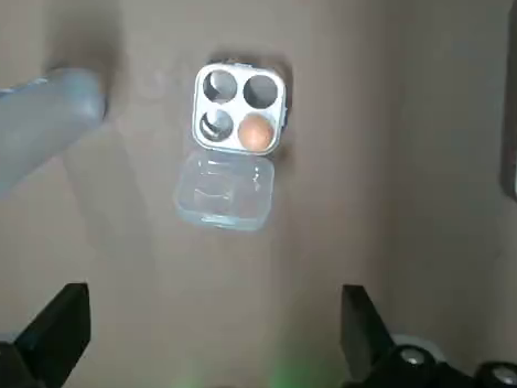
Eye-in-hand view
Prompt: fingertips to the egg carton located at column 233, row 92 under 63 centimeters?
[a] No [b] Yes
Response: b

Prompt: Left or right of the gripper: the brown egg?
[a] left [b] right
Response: b

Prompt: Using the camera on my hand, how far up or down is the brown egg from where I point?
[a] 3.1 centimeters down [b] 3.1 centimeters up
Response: b

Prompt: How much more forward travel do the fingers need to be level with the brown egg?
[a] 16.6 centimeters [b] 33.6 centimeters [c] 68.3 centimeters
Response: b

